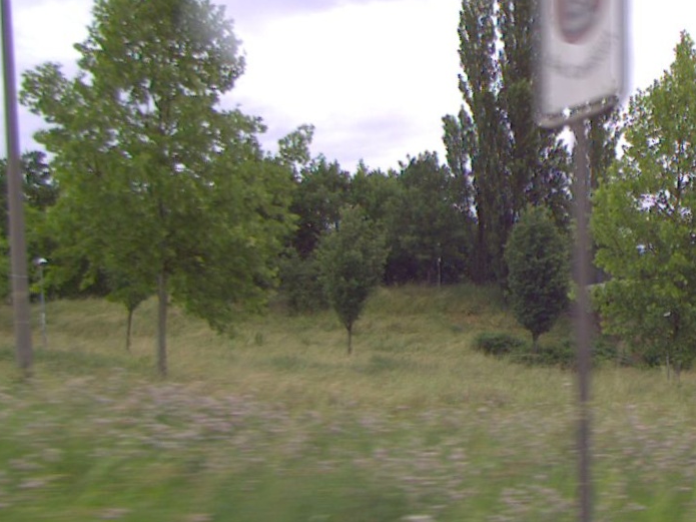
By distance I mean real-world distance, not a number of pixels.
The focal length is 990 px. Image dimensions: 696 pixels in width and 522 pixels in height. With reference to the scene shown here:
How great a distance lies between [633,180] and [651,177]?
736 mm

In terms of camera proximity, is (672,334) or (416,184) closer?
(672,334)

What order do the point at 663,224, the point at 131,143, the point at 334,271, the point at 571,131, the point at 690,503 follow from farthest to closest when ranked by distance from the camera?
the point at 334,271 → the point at 663,224 → the point at 131,143 → the point at 690,503 → the point at 571,131

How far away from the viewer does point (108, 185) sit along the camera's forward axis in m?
26.6

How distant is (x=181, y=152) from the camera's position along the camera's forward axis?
27725mm

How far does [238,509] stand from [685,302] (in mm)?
31855

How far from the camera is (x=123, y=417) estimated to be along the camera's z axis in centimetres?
680

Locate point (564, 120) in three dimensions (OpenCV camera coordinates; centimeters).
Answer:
(85, -53, 386)

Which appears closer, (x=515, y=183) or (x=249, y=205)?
(x=249, y=205)

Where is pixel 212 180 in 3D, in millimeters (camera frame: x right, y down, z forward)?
(-4025, -2340, 32848)

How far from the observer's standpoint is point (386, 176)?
2933 inches

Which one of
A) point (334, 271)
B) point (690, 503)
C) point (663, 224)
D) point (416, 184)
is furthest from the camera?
point (416, 184)

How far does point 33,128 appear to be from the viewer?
90.9ft

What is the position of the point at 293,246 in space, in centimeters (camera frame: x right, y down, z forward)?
(-315, -75, 6478)

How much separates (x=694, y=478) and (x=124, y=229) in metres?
26.6

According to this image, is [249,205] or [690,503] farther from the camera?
[249,205]

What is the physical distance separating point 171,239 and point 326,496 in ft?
79.8

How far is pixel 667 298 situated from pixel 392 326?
25271 millimetres

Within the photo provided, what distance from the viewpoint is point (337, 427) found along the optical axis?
739 centimetres

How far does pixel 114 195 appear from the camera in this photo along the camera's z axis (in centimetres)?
2611

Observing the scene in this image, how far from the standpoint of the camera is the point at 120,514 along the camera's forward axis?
4051 mm

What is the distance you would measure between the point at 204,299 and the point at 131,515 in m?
22.7

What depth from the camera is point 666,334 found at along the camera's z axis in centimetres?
3577
